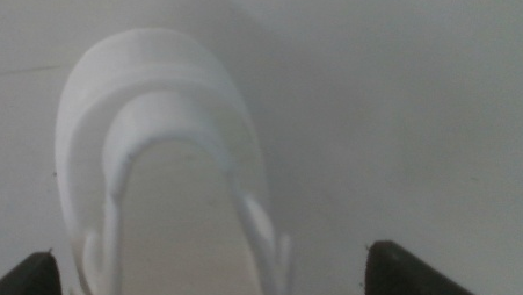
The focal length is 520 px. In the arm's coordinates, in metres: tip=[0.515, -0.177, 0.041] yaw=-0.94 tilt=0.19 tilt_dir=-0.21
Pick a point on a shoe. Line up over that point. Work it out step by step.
Shoe: at (166, 174)
Spot straight below the gripper: (213, 258)
Offset right in the picture ≈ -0.010 m
Offset up in the picture ≈ 0.021 m
Picture right, in the arm's axes = (cos(yaw), sin(yaw)) = (cos(-0.94), sin(-0.94)) = (0.590, -0.808)
Picture up, in the arm's axes = (-sin(yaw), cos(yaw)) = (0.808, 0.590)
Move = offset right × picture right + offset up × picture up = -0.010 × (0.590, -0.808) + 0.021 × (0.808, 0.590) = (0.011, 0.020) m
Target = tip + move = (0.515, -0.177) + (0.011, 0.020) = (0.526, -0.157) m
Distance to move = √(0.011² + 0.020²) = 0.023 m
Lined up already (within 0.02 m)? 0.023 ≥ 0.02, so no
